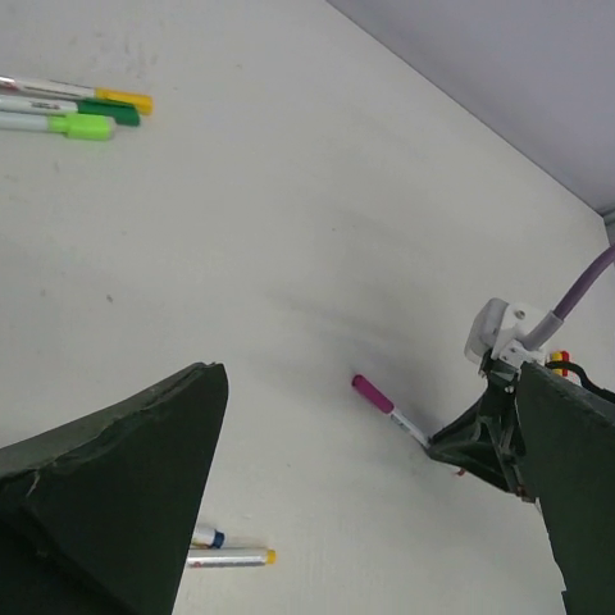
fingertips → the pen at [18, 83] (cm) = 31.1
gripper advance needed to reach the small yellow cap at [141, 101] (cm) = 25.9
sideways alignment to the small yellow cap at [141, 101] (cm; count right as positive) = -16.5
